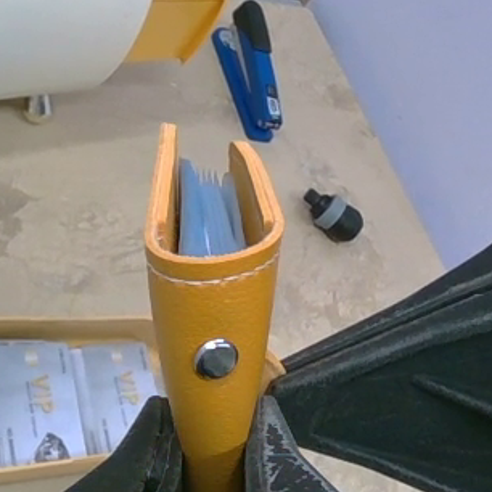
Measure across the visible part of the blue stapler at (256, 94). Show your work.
Actual size ≈ 14.9 cm
Opposite edges: (233, 12), (270, 140)
Apparent size = √((270 - 233)² + (140 - 12)²) = 133 px
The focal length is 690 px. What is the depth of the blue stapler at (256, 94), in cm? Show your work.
Distance = focal length × actual size / apparent size = 690 × 14.9 / 133 = 77.3 cm
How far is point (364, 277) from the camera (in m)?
0.744
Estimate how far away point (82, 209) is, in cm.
57.9
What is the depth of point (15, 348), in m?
0.467
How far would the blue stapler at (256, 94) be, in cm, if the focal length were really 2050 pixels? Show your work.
Distance = focal length × actual size / apparent size = 2050 × 14.9 / 133 = 229.7 cm
